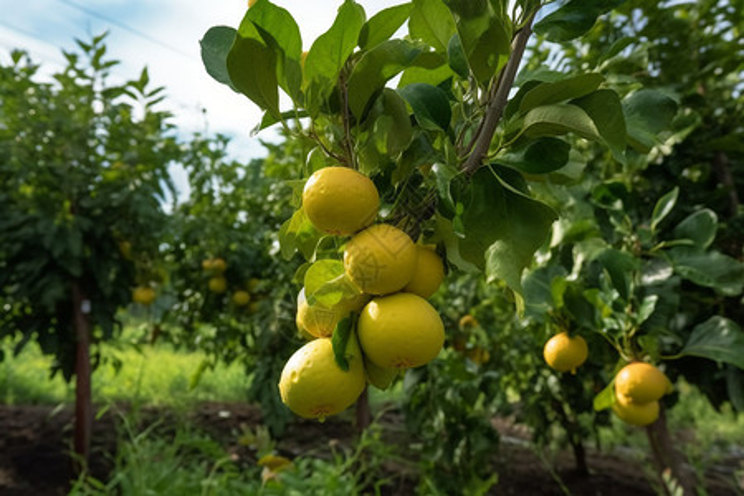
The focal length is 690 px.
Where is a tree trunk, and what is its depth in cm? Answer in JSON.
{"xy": [81, 377], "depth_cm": 304.6}
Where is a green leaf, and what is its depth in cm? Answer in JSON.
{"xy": [503, 227], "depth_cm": 58.7}
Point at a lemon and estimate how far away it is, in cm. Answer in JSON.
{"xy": [400, 331], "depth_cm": 56.5}
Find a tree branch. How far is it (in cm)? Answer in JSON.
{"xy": [498, 100], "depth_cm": 58.5}
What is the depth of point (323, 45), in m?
0.58
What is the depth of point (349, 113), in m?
0.63
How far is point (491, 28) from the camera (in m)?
0.56
